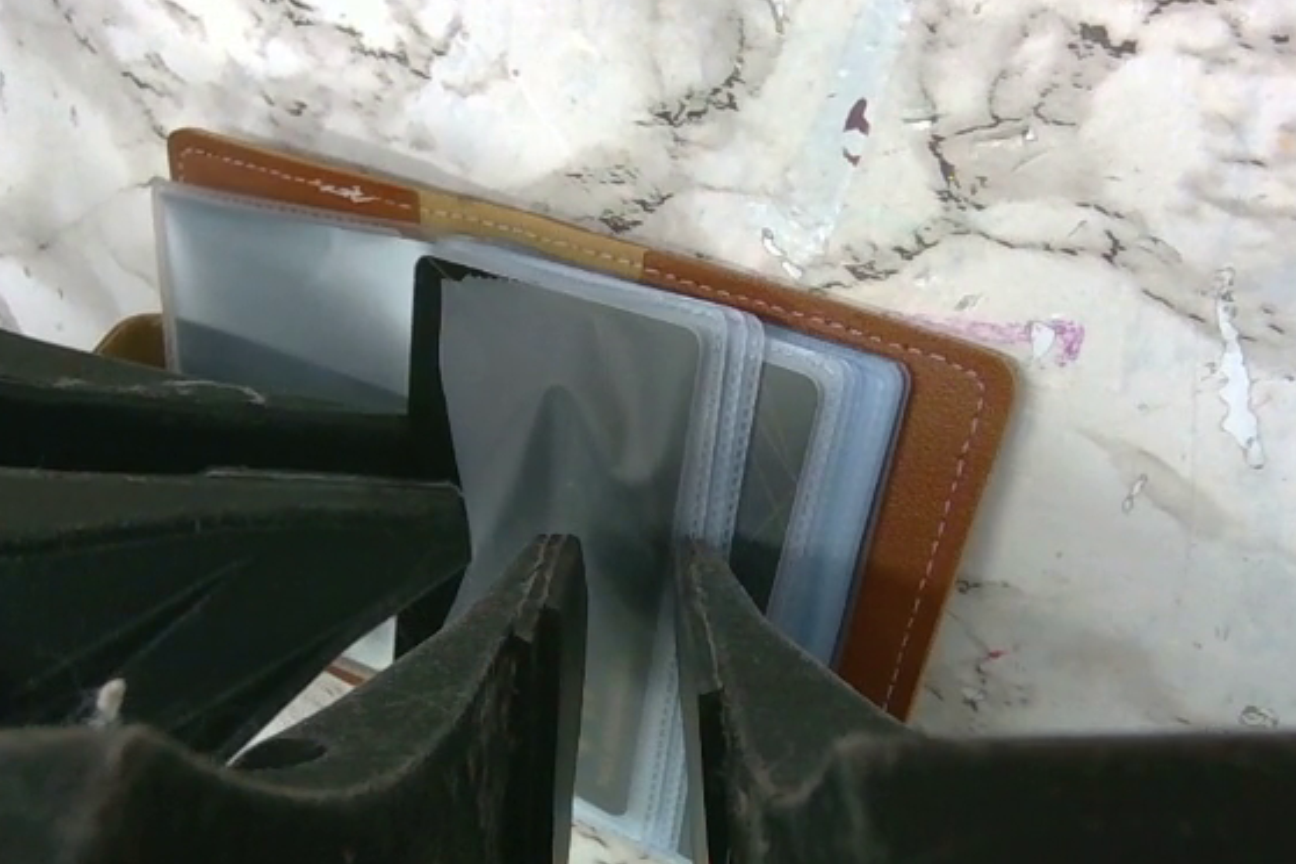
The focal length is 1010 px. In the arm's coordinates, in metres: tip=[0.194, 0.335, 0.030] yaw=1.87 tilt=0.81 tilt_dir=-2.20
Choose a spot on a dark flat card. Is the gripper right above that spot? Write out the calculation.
Dark flat card: at (783, 463)
Going straight down, the gripper lands at: (663, 540)
Offset right in the image ≈ 0.020 m
Offset up in the image ≈ 0.014 m
Image right, in the arm's axes = (cos(yaw), sin(yaw)) = (cos(1.87), sin(1.87)) = (-0.295, 0.956)
Image up, in the arm's axes = (-sin(yaw), cos(yaw)) = (-0.956, -0.295)
Move = offset right · image right + offset up · image up = 0.020 · (-0.295, 0.956) + 0.014 · (-0.956, -0.295) = (-0.019, 0.015) m
New position = tip + move = (0.194, 0.335) + (-0.019, 0.015) = (0.175, 0.350) m
Distance to move = √((-0.019)² + 0.015²) = 0.024 m
Lined up (within 0.02 m)? 0.024 ≥ 0.02, so no
